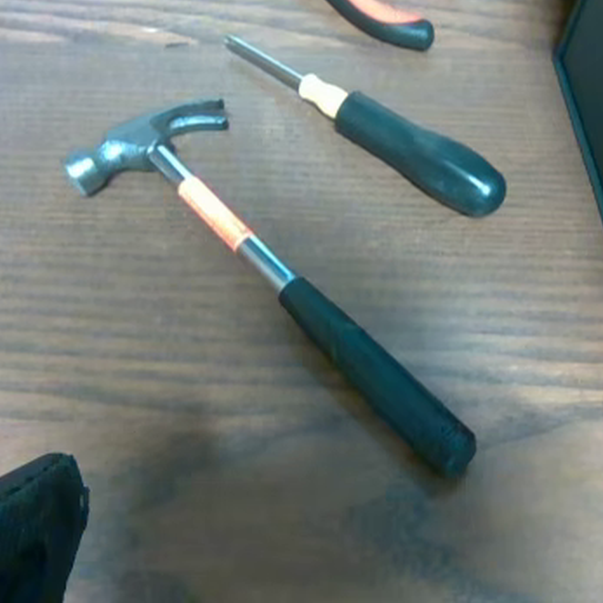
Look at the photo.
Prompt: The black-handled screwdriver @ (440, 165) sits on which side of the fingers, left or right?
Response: Right

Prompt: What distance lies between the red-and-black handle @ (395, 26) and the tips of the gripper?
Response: 9.2 in

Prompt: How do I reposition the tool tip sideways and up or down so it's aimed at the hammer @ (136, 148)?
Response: Left: 3.4 in and up: 1.0 in

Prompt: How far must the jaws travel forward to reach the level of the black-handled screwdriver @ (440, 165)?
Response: 5.8 in

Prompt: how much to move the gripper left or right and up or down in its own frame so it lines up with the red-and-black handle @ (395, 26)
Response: Right: 0.6 in and up: 2.7 in

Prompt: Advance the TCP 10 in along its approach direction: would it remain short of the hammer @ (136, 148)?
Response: Nope

